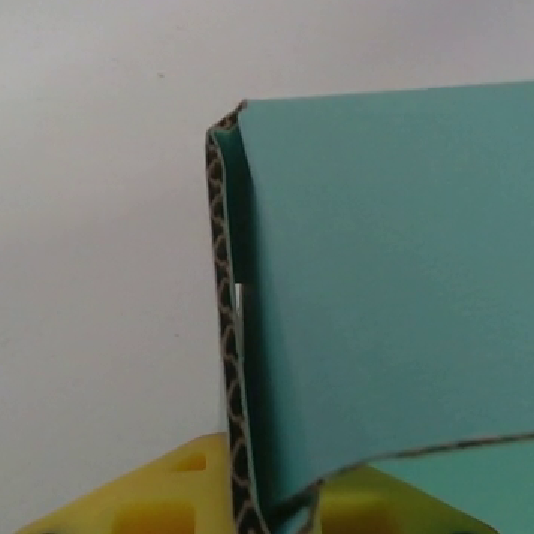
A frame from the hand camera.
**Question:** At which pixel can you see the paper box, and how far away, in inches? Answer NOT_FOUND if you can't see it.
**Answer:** 476,271, 2.9 in

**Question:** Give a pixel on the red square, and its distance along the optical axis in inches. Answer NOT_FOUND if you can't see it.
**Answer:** NOT_FOUND

